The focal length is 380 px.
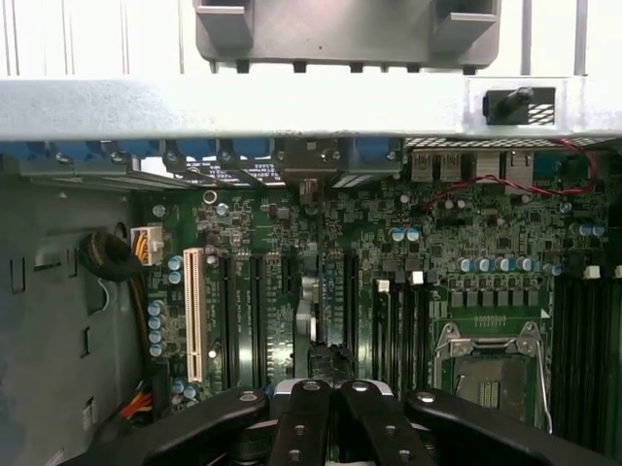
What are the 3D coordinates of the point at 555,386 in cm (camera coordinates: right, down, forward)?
(16.9, 10.3, 26.1)

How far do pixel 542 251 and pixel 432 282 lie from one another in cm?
8.5

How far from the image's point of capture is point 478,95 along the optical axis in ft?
0.334

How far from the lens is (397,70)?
0.267m

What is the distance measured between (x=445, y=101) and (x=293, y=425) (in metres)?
0.089

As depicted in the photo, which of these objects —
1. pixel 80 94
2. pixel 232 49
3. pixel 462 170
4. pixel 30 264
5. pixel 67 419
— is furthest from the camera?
pixel 232 49

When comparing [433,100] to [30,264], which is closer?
[433,100]

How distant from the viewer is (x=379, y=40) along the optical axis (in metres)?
0.261

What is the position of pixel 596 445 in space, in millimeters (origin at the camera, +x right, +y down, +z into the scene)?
(199, 145, 264)

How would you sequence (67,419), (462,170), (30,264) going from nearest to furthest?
(30,264) → (67,419) → (462,170)

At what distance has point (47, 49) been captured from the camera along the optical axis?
0.869 feet

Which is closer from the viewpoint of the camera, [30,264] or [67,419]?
[30,264]

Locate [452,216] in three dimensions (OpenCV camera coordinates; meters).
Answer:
(0.094, -0.014, 0.253)

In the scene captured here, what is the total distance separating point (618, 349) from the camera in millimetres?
262

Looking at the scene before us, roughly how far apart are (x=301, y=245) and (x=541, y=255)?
0.163 meters

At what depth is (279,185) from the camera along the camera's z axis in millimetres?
247

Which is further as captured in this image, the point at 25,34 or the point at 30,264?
the point at 25,34

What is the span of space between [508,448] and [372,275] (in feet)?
0.579

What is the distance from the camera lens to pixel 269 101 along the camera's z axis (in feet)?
0.329

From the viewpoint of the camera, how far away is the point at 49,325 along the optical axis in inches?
6.68

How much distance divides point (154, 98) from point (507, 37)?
267mm

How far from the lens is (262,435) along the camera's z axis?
9.3cm

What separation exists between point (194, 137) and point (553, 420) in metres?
0.299
